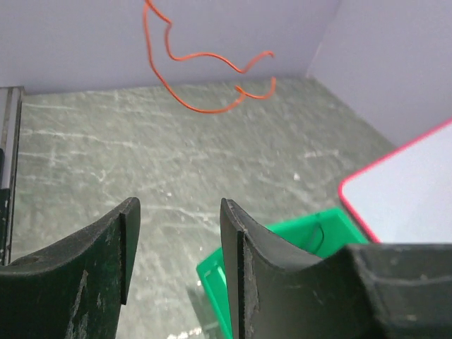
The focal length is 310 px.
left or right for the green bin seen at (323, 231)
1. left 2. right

2. right

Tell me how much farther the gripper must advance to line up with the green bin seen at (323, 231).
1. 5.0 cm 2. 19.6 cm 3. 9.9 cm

3. 9.9 cm

